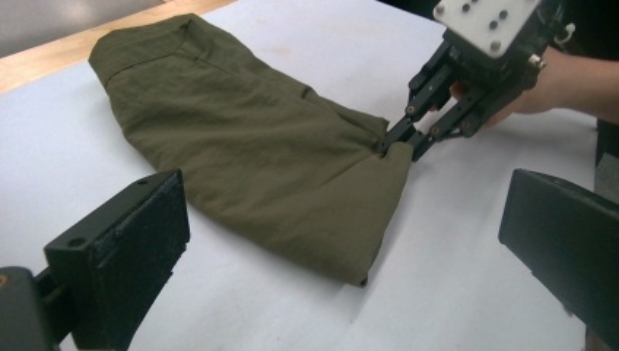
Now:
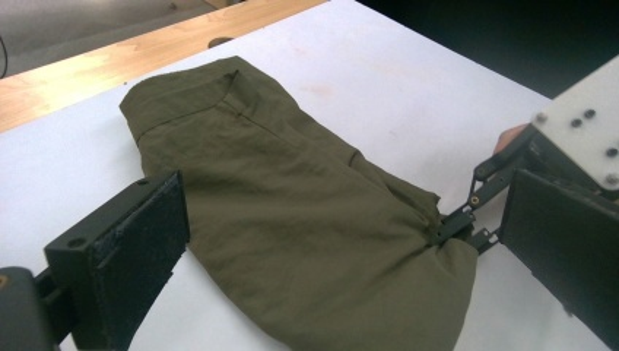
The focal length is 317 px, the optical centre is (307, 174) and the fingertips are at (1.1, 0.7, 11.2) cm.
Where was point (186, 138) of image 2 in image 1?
[147, 78]
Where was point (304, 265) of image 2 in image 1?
[259, 174]
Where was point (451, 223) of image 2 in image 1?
[393, 132]
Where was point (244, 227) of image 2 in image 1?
[203, 146]
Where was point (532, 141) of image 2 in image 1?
[452, 46]
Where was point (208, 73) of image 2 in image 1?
[166, 27]
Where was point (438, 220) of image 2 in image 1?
[385, 136]
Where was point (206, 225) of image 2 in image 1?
[169, 147]
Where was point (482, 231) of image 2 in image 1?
[418, 134]
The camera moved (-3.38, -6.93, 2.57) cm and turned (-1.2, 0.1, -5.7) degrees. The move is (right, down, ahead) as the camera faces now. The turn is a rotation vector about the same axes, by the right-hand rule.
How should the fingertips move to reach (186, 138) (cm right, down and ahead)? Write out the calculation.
In image 1: (147, 78)
Lens distortion: small
With the camera's turn undone = (147, 78) rotated by (1.2, -0.1, 5.7) degrees = (156, 55)
Shift in y = 55 - 138 = -83 px
Pixels from centre = 55 - 174 = -119 px
Depth = (focal length * move down - pixels from centre * move ahead) / shift = (317 * (-6.93) - (-119) * 2.57) / (-83) = (-2196.81 - (-305.83)) / (-83) = -1890.98 / (-83) = 22.8 cm
Right of the camera = (x - centre x) * depth / focal length = (186 - 307) * 22.8 / 317 = -8.7 cm
Down from the camera = (y - centre y) * depth / focal length = (138 - 174) * 22.8 / 317 = -2.6 cm
From the fingertips = (right, down, depth) - fingertips = (-8.7, -2.6, 22.8) - (1.1, 0.7, 11.2) = (-9.8, -3.3, 11.6) cm
Is that point where the fingertips would close? no
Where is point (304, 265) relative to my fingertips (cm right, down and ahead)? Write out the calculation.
In image 1: (259, 174)
Lens distortion: small
With the camera's turn undone = (259, 174) rotated by (1.2, -0.1, 5.7) degrees = (259, 163)
Shift in y = 163 - 265 = -102 px
Pixels from centre = 163 - 174 = -11 px
Depth = (focal length * move down - pixels from centre * move ahead) / shift = (317 * (-6.93) - (-11) * 2.57) / (-102) = (-2196.81 - (-28.27)) / (-102) = -2168.54 / (-102) = 21.3 cm
Right of the camera = (x - centre x) * depth / focal length = (304 - 307) * 21.3 / 317 = -0.2 cm
Down from the camera = (y - centre y) * depth / focal length = (265 - 174) * 21.3 / 317 = 6.1 cm
From the fingertips = (right, down, depth) - fingertips = (-0.2, 6.1, 21.3) - (1.1, 0.7, 11.2) = (-1.3, 5.4, 10.1) cm
Is that point where the fingertips would close? no
